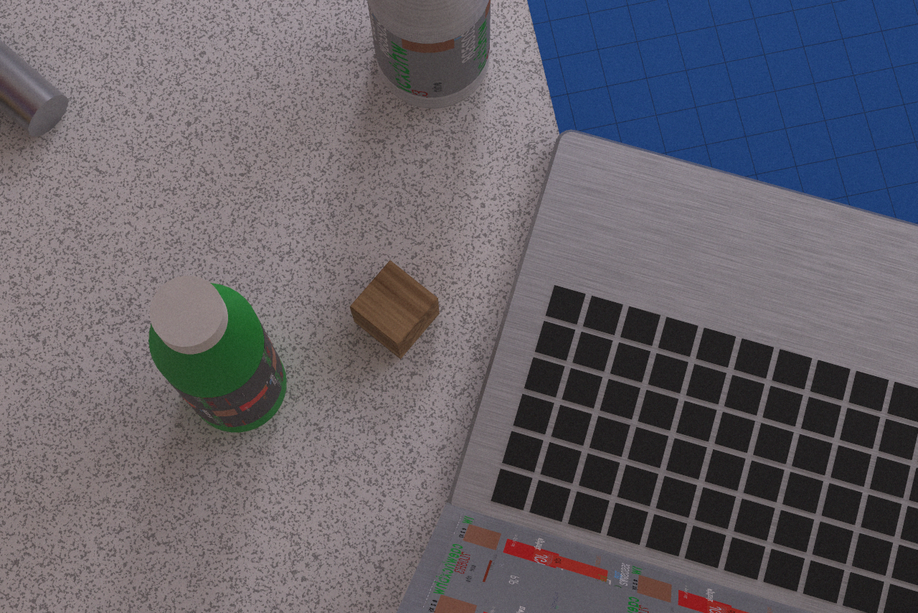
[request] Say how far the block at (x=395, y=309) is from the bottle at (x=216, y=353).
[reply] About 12.1 centimeters.
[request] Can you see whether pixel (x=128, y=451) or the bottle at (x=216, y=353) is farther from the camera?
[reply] Pixel (x=128, y=451).
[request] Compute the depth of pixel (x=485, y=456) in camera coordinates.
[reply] About 74.7 centimeters.
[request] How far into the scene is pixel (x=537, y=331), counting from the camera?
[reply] About 76.3 centimeters.
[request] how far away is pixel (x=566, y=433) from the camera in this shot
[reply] About 74.8 centimeters.
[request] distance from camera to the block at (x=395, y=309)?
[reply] About 74.8 centimeters.
